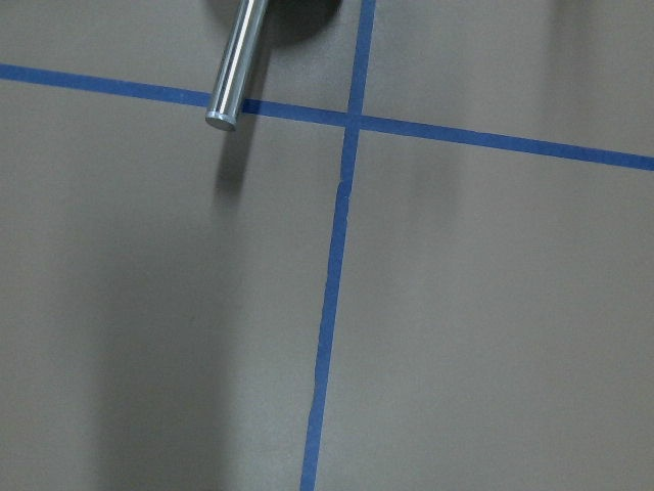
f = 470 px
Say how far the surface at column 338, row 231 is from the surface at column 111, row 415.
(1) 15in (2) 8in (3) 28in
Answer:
2
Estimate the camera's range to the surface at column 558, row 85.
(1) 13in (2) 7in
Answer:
1
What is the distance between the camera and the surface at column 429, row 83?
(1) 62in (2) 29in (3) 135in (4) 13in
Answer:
4
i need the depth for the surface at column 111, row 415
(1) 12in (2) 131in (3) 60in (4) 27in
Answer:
1
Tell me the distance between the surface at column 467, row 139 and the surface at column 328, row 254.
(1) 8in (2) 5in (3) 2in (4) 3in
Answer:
2
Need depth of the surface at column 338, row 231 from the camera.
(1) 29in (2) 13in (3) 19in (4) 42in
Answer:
2
